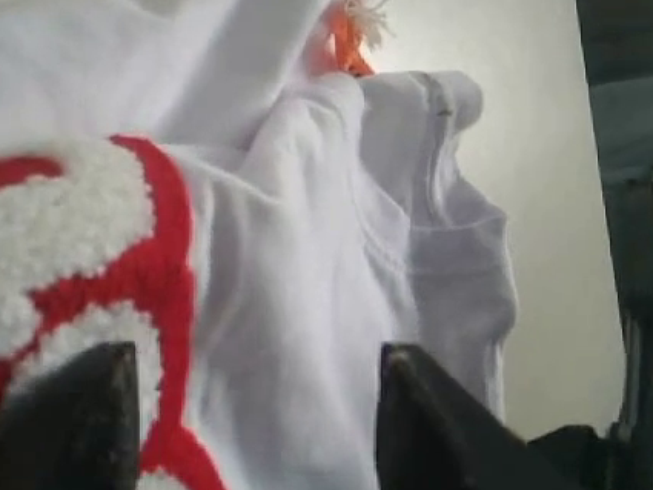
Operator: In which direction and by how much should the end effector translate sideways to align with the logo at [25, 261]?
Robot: Approximately 3.2 cm left.
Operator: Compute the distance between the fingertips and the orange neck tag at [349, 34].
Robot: I'd put it at 15.8 cm.
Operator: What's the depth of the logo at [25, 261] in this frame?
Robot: Close to 10.1 cm.
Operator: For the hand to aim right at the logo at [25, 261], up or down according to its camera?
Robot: Shift up, then it points at the logo at [25, 261].
